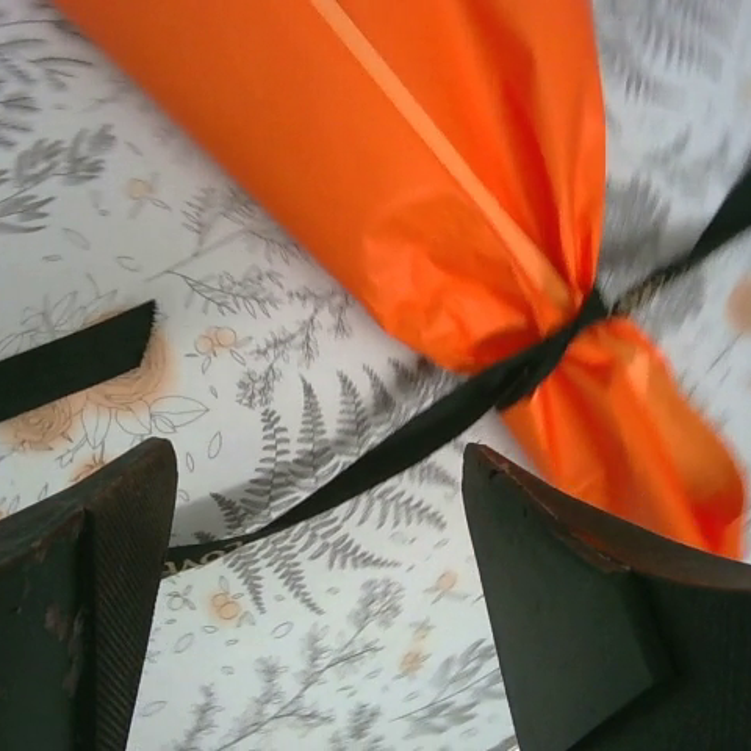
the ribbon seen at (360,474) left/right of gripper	right
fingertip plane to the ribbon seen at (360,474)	0.071 m
